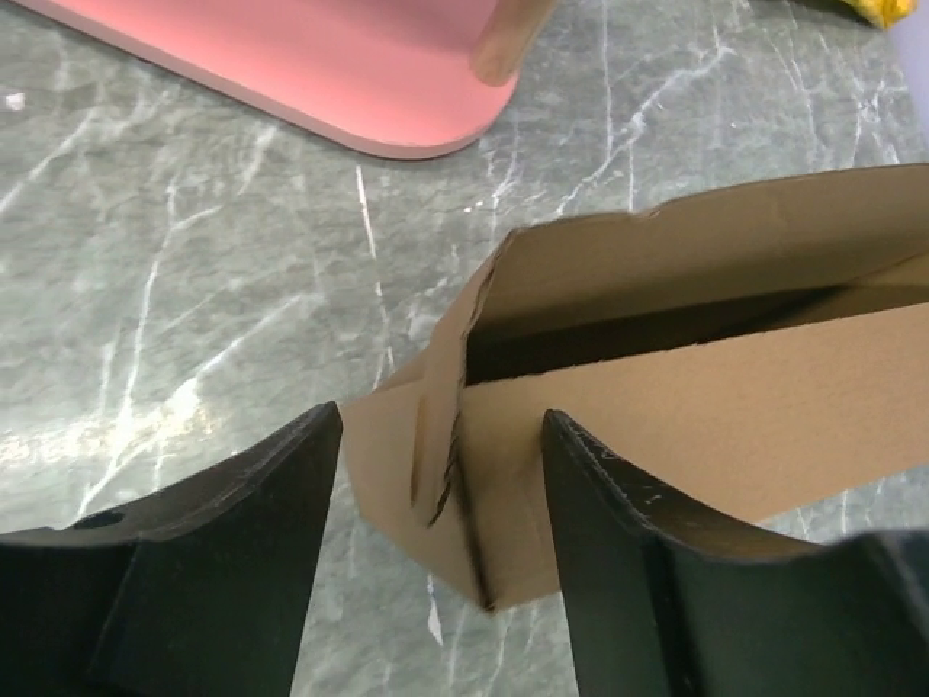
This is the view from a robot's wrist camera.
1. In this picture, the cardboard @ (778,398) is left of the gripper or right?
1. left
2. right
2
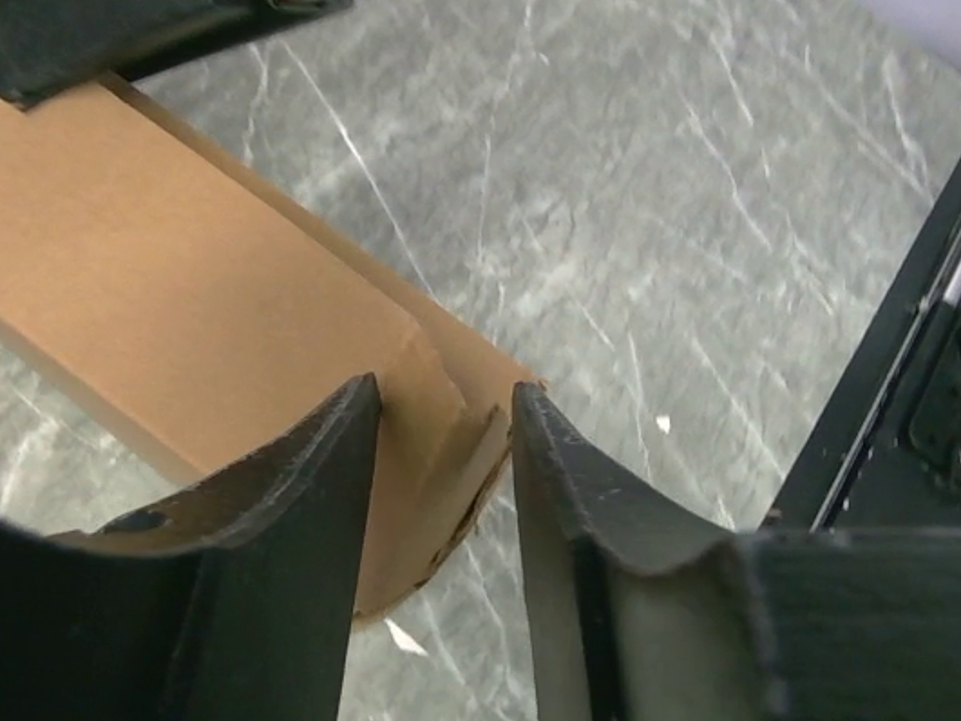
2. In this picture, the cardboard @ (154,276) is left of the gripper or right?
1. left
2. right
1
